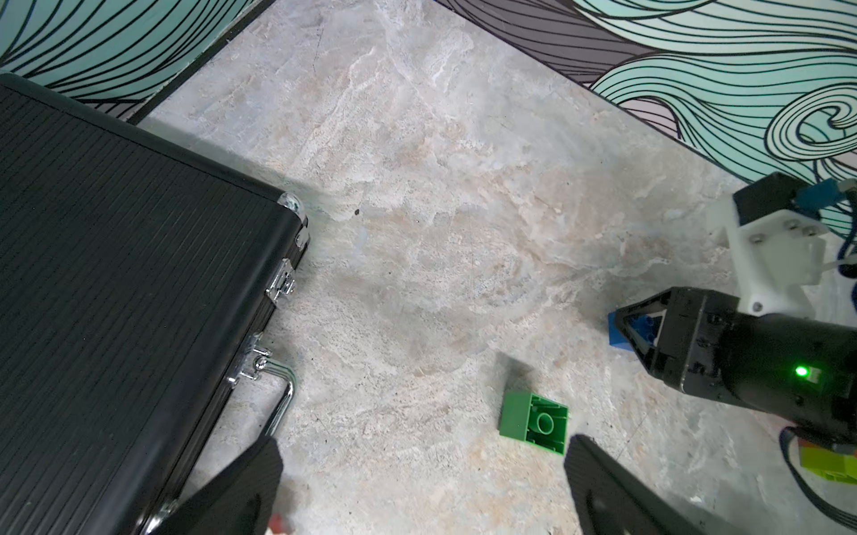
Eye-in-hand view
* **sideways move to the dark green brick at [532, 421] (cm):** right 8.1
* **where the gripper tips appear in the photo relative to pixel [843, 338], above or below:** below
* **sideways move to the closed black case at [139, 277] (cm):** left 16.2
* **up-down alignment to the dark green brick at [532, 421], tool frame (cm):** down 10.5
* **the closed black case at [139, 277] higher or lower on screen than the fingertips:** higher
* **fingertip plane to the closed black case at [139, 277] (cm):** 8.9
